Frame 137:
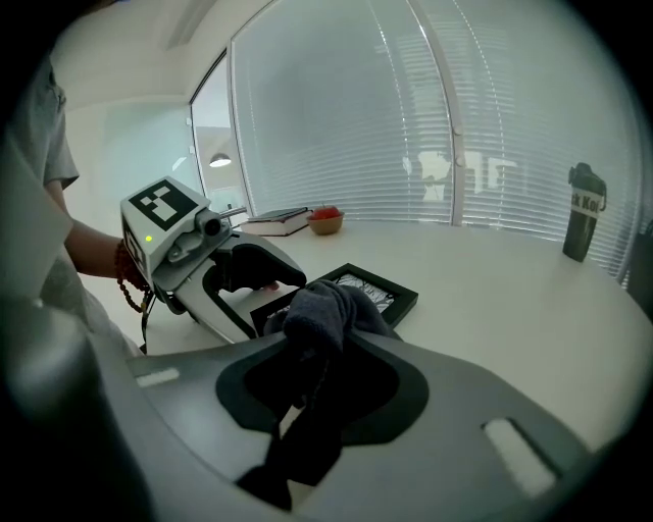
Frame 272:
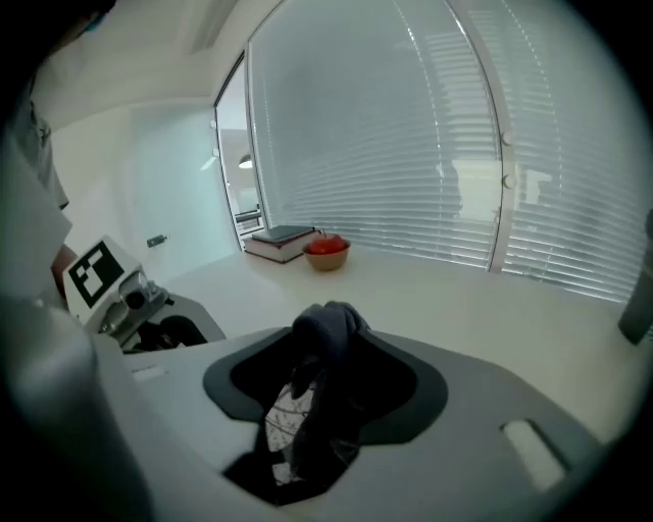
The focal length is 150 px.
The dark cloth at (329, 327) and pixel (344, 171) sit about 0.535 meters from each other.
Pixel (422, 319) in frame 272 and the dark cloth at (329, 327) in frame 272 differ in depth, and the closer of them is the dark cloth at (329, 327) in frame 272.
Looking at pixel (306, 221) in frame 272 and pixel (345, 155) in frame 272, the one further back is pixel (306, 221) in frame 272.
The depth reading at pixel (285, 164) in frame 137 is 0.694 meters.
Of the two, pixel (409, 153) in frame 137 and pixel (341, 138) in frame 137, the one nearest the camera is pixel (409, 153) in frame 137.
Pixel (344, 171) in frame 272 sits 0.499 meters from the camera.
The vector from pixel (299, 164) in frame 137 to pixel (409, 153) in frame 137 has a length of 0.476 meters.
